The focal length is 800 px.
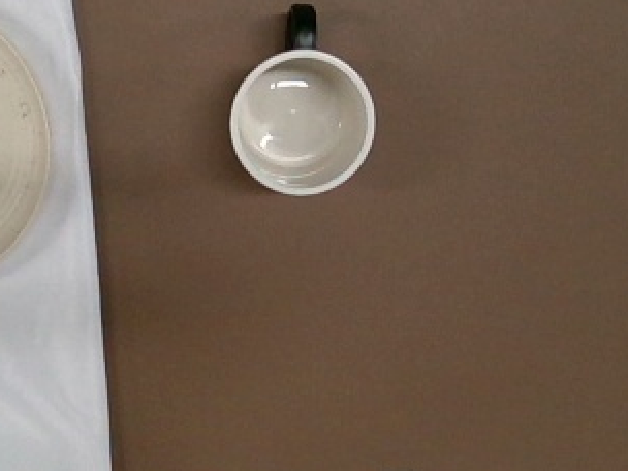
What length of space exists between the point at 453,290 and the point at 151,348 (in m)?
0.245

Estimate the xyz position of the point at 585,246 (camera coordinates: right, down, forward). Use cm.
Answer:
(20.9, 0.8, 66.0)

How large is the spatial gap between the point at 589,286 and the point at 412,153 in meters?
0.178

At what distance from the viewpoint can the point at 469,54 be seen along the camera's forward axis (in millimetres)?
617

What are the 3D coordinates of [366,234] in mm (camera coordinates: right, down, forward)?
(39, -1, 640)

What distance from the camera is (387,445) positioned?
0.683 metres

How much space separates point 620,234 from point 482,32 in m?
0.193

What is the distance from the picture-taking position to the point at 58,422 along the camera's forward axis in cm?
64.1

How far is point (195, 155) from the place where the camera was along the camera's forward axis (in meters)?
0.612

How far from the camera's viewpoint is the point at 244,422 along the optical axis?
666 mm

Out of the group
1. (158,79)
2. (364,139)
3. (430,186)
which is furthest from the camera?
(430,186)

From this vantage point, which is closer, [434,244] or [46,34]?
[46,34]

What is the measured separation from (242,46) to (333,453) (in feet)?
1.117

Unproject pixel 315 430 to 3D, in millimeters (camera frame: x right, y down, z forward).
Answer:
(-1, 161, 674)

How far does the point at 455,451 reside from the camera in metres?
0.690

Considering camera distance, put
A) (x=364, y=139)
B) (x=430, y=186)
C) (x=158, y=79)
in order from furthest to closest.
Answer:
(x=430, y=186) → (x=158, y=79) → (x=364, y=139)

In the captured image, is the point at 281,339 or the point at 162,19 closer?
the point at 162,19

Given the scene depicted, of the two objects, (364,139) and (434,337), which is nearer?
(364,139)

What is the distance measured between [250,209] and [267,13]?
150mm

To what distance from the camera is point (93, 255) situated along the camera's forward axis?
61.6 centimetres

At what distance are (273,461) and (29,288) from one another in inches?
9.76

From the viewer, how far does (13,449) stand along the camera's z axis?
642 millimetres

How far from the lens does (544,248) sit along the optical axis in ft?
2.156
